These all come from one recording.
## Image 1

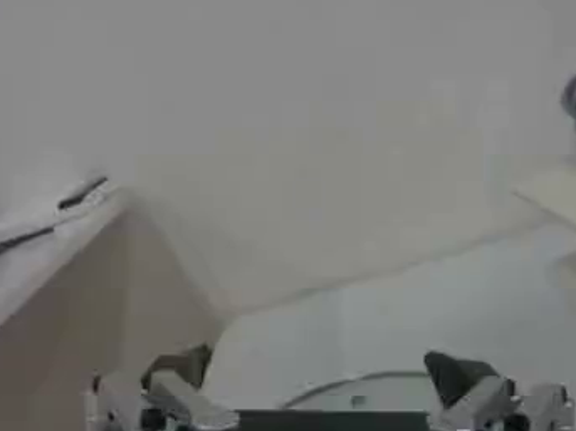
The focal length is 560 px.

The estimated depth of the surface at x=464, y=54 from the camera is 0.592 meters.
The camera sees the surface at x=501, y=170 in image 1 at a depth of 0.625 meters.
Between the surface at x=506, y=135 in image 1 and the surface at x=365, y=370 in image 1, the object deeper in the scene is the surface at x=506, y=135 in image 1.
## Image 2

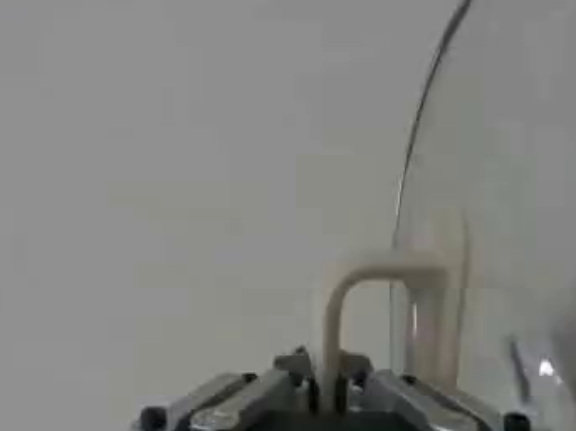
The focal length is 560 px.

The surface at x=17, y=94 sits 0.547 meters from the camera.
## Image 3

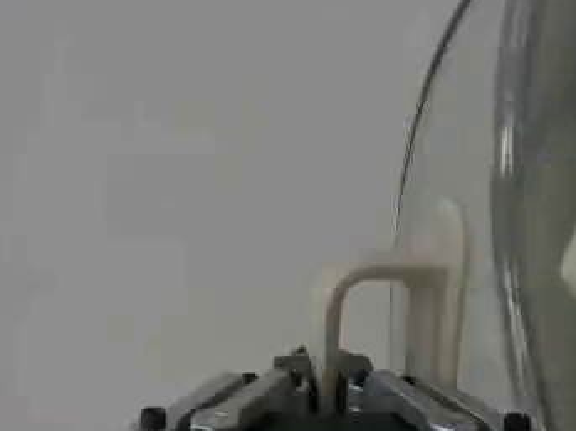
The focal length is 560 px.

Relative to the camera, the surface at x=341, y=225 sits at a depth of 0.510 meters.
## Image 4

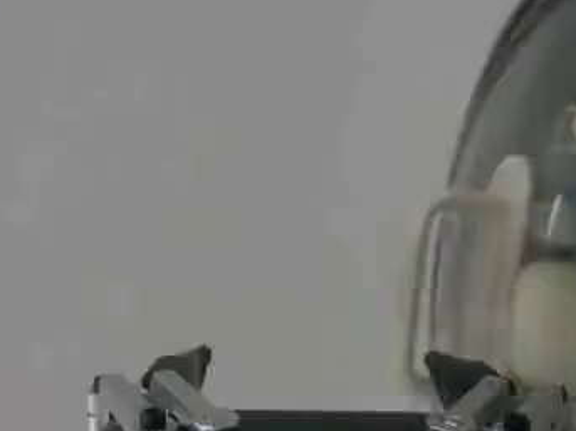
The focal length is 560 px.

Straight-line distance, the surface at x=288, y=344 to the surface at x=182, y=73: 0.293 meters.
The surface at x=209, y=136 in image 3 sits 0.499 meters from the camera.
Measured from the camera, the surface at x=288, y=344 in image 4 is 0.573 meters away.
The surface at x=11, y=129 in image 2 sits 0.551 meters from the camera.
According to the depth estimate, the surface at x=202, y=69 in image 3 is 0.491 meters from the camera.
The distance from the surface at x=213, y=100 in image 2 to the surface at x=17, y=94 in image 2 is 0.203 meters.
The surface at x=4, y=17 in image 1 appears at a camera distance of 0.638 meters.
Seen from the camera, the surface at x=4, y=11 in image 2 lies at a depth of 0.531 meters.
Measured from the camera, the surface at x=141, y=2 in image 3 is 0.486 meters away.
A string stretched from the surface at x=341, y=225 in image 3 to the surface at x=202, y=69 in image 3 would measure 0.186 meters.
